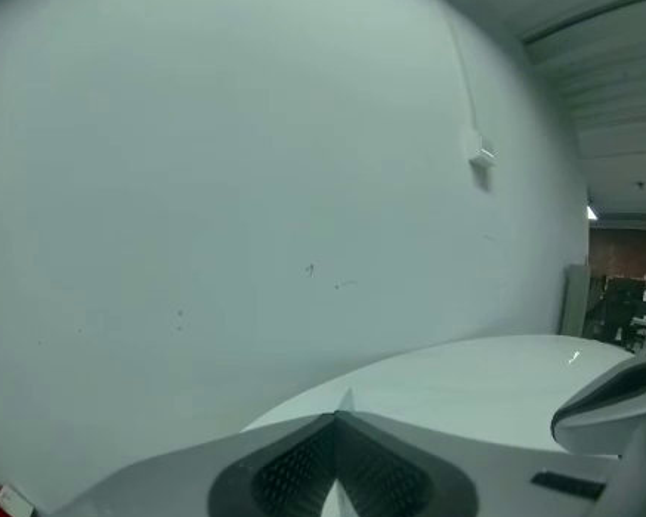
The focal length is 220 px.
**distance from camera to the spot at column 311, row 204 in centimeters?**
43.6 cm

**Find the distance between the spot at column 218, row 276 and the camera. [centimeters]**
37.7 cm

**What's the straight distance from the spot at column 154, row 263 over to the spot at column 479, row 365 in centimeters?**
70.1 cm

